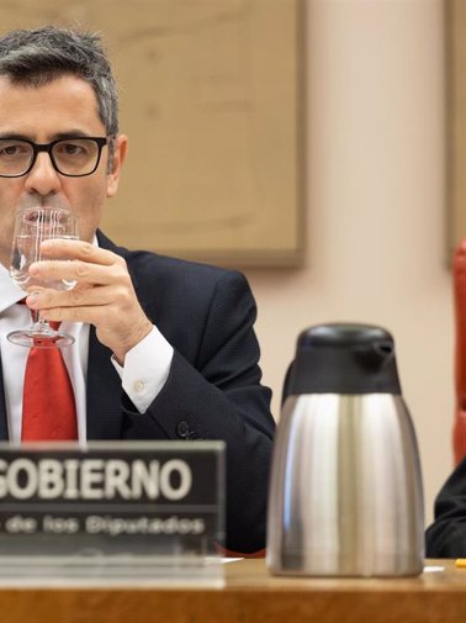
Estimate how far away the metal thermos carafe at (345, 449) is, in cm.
255.3
